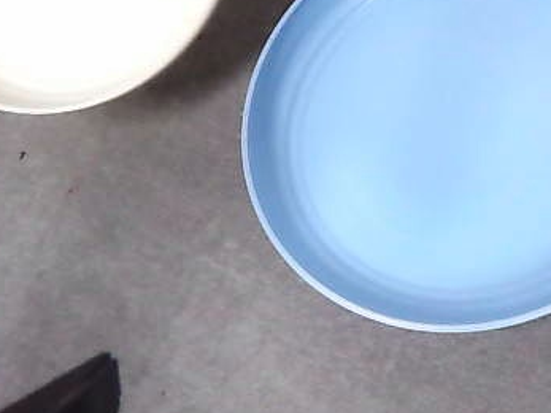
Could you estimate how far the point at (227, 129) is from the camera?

About 14.9 inches

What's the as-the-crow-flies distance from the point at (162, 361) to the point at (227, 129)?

About 4.8 inches

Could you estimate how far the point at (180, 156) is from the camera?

About 15.1 inches

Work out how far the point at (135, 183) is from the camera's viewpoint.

About 15.3 inches

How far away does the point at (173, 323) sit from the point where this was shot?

About 14.0 inches

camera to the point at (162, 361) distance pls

About 13.9 inches

